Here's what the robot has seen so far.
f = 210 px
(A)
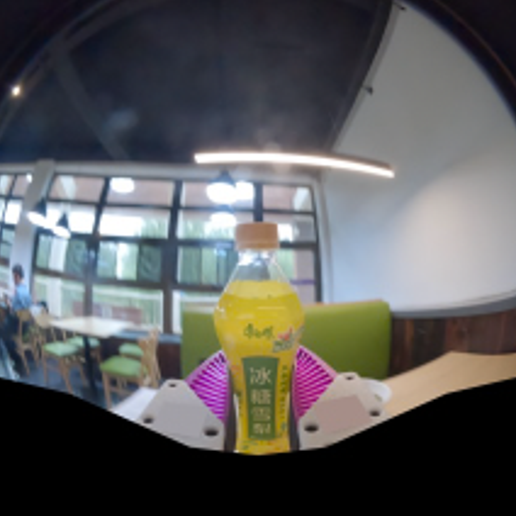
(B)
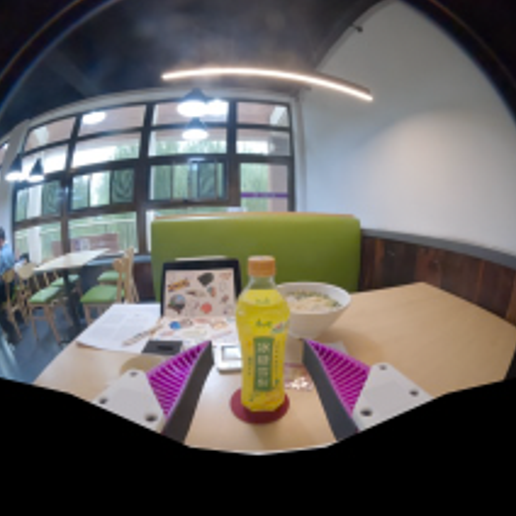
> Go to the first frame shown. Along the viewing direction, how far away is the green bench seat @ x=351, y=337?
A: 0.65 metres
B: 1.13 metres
B
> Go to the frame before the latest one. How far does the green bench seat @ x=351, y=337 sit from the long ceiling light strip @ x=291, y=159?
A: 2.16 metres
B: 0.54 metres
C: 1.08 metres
C
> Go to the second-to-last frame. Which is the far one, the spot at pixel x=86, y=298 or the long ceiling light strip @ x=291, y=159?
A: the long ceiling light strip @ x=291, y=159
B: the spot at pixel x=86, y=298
B
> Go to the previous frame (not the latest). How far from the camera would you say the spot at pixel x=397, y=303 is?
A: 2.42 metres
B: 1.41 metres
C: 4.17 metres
B
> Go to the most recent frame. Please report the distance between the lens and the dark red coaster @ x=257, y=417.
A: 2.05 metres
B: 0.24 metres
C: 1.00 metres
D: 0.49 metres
B
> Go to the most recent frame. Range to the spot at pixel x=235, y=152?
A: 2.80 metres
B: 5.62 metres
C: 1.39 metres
A
